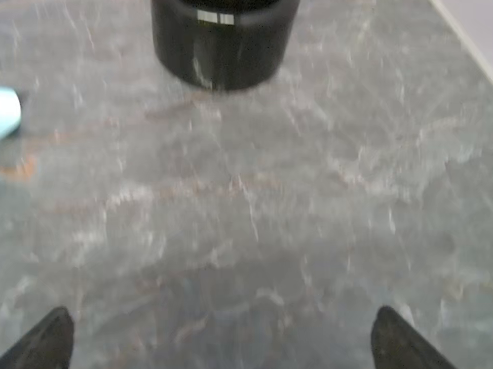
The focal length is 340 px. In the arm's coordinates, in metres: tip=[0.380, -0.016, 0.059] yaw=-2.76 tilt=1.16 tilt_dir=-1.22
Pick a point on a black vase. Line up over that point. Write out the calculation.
Black vase: at (224, 36)
Where the gripper would land: (211, 360)
Gap right in the picture ≈ 0.002 m
Gap up in the picture ≈ 0.133 m
Picture right, in the arm's axes = (cos(yaw), sin(yaw)) = (cos(-2.76), sin(-2.76)) = (-0.928, -0.372)
Picture up, in the arm's axes = (-sin(yaw), cos(yaw)) = (0.372, -0.928)
Move = gap right × picture right + gap up × picture up = 0.002 × (-0.928, -0.372) + 0.133 × (0.372, -0.928) = (0.048, -0.124) m
Goal = tip + move = (0.380, -0.016) + (0.048, -0.124) = (0.428, -0.140) m
Length of the move = √(0.048² + (-0.124)²) = 0.133 m
Lined up to begin with (within 0.02 m)? 0.133 ≥ 0.02, so no
